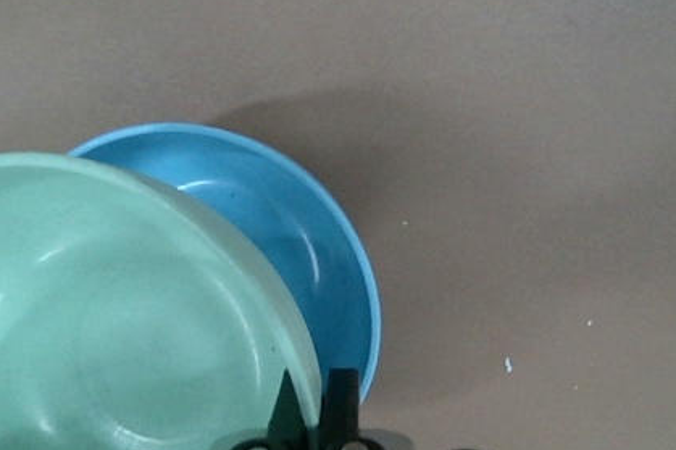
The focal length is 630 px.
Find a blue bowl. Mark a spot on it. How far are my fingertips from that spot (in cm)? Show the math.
Where the fingertips would meet: at (321, 402), depth ~ 16.4 cm
Blue bowl: at (263, 192), depth ~ 23.2 cm
Forward = object depth - fingertip depth = 23.2 - 16.4 = 6.8 cm
Right of the fingertips ~ -2.6 cm
Down from the fingertips ~ -5.3 cm
Straight-line distance = sqrt(forward**2 + right**2 + down**2) = sqrt(6.8**2 + (-2.6)**2 + (-5.3)**2) = 9.0 cm
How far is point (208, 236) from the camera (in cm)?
14.0
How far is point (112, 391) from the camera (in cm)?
18.6
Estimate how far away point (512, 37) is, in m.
0.230
